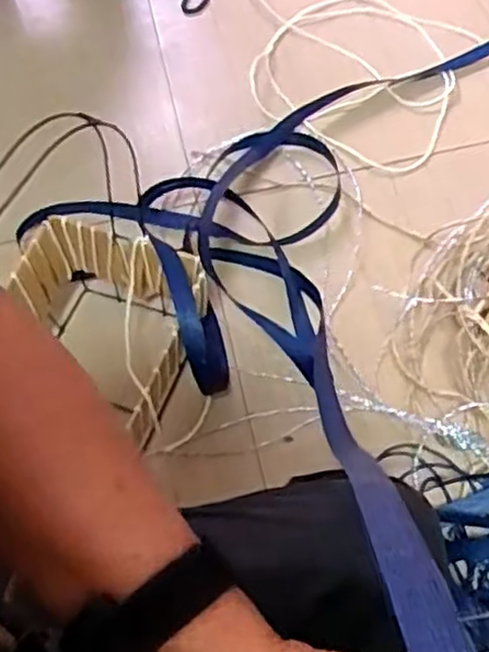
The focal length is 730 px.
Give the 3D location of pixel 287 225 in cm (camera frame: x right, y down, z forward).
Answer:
(6.8, -15.6, 112.2)

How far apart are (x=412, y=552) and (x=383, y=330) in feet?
2.248

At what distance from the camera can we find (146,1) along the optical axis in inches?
54.37

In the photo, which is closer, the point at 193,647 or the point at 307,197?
the point at 193,647

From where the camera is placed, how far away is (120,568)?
28.7cm

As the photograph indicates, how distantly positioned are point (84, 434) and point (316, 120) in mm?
989

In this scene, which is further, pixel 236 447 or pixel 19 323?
pixel 236 447

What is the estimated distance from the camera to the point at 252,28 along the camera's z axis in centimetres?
131.2

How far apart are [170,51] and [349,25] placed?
332 mm

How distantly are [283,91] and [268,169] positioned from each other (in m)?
0.184

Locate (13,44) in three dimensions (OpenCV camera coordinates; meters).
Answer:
(-0.468, -0.579, 1.525)

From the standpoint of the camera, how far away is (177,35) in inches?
53.01

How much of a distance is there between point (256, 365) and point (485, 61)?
0.698 metres

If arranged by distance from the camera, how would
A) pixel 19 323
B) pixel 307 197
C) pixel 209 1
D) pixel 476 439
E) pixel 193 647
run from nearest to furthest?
pixel 193 647 < pixel 19 323 < pixel 476 439 < pixel 307 197 < pixel 209 1

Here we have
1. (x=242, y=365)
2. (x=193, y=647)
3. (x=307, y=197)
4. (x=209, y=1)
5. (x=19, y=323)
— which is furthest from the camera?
(x=209, y=1)

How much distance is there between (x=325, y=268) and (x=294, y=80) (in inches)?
14.80

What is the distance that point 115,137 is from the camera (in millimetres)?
1121

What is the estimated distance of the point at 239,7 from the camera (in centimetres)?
132.1

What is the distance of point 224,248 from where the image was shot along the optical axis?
42.87 inches

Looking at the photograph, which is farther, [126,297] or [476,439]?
[126,297]

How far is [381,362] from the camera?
101.9cm

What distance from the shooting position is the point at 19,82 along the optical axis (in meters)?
1.626

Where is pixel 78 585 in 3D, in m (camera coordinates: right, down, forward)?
(-0.061, 0.097, 0.288)
